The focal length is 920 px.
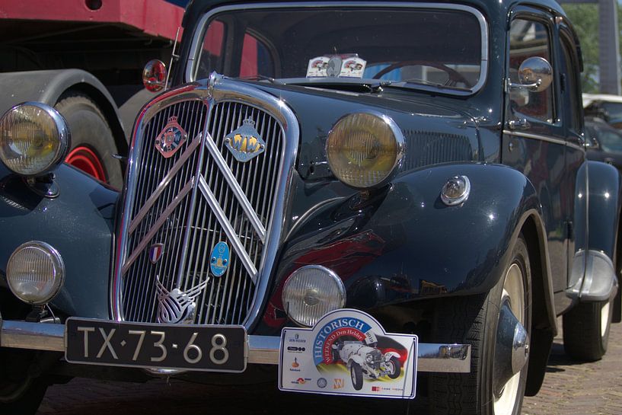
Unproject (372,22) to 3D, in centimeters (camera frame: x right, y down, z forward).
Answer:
(29, -87, 431)

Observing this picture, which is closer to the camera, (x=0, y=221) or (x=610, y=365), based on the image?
(x=0, y=221)

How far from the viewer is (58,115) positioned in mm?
3328

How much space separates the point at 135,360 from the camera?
2.92 meters

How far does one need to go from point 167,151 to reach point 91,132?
202cm

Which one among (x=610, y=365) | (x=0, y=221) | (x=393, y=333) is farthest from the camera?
(x=610, y=365)

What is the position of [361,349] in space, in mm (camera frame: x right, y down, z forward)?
(150, 426, 2756)

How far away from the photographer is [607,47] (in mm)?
28359

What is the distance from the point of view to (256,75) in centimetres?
434

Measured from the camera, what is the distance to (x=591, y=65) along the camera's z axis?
1885 inches

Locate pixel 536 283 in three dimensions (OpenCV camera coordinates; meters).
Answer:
(0.91, 0.31, 3.72)

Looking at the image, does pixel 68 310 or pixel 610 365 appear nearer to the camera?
pixel 68 310

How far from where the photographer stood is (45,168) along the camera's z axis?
331 cm

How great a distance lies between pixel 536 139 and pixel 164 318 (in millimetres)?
2216

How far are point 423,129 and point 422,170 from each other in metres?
0.47

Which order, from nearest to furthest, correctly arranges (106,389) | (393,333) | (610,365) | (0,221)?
(393,333), (0,221), (106,389), (610,365)

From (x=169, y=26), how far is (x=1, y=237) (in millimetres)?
3147

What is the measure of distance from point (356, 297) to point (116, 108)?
3.07m

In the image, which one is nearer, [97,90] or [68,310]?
[68,310]

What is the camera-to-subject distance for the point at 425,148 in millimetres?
3656

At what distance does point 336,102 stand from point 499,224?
86 centimetres

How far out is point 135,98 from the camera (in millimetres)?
6191

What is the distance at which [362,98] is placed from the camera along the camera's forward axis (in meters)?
3.66
